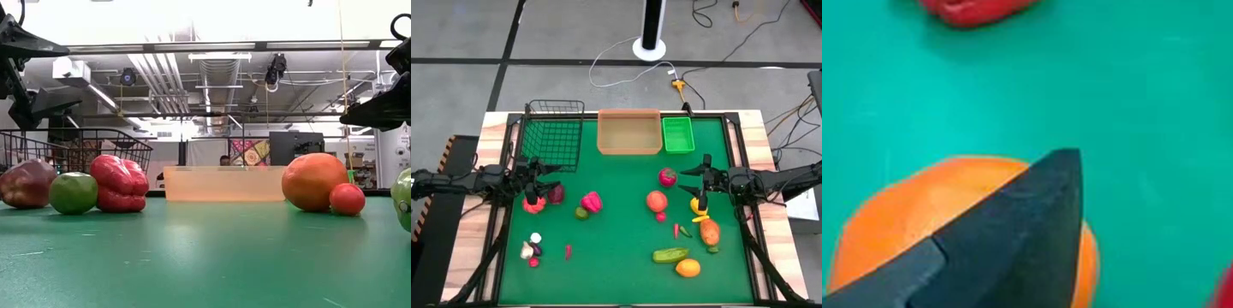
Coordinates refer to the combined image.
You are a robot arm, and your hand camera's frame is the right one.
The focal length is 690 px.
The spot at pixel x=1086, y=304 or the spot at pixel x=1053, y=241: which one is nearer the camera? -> The spot at pixel x=1053, y=241
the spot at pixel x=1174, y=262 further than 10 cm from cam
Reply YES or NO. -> YES
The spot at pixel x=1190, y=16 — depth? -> 39.5 cm
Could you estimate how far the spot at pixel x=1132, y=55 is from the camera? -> 36.6 cm
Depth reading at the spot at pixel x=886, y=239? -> 19.3 cm
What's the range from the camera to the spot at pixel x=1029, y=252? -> 7.8 cm
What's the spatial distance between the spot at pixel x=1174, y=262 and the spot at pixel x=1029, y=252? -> 18.8 cm
